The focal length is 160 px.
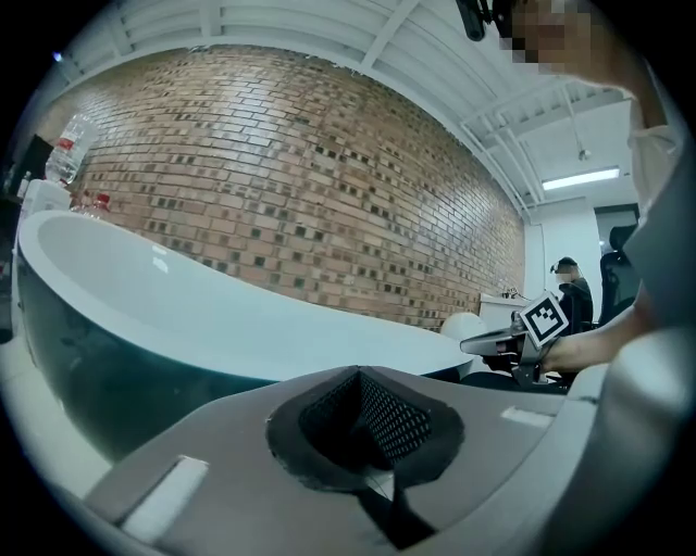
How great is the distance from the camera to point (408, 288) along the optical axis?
0.980m

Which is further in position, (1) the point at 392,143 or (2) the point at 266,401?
(1) the point at 392,143

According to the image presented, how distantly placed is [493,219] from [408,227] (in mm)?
1412

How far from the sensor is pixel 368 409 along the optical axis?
0.088m

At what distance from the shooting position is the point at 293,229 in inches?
28.59

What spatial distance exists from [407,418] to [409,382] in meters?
0.023

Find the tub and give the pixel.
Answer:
[164,314]

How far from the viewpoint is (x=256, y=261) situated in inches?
26.51

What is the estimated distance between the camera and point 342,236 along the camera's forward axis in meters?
0.815

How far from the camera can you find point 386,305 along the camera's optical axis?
0.927 meters

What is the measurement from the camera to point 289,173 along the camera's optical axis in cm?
70.2

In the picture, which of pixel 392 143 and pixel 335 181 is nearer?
pixel 335 181

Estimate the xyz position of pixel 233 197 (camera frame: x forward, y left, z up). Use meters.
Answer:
(0.614, 0.537, 0.381)

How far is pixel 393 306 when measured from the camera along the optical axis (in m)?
0.942

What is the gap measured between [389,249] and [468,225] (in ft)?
3.056

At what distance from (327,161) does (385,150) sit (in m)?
0.432

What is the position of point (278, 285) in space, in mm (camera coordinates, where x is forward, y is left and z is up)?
(715, 325, -24)
